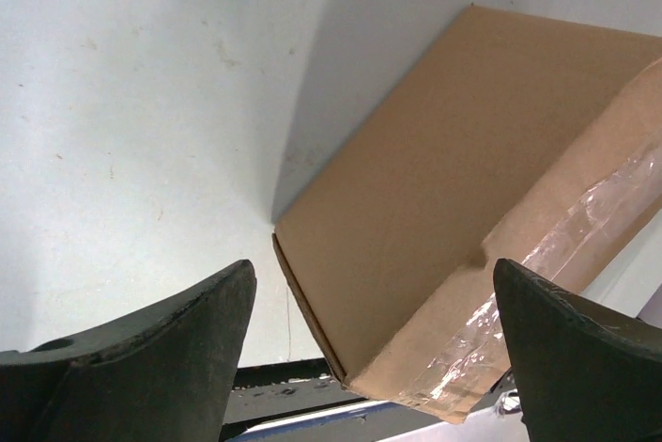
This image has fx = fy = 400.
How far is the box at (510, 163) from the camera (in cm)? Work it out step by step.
Physical size ≈ 17.5 cm
Edge pixels: (327, 358), (634, 33)
Size in pixels = √((634 - 327)² + (358 - 33)²) = 447 px
Depth = focal length · physical size / size in pixels = 400 · 17.5 / 447 = 15.7 cm
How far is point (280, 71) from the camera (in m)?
0.20
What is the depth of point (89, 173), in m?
0.18
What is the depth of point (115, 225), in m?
0.20
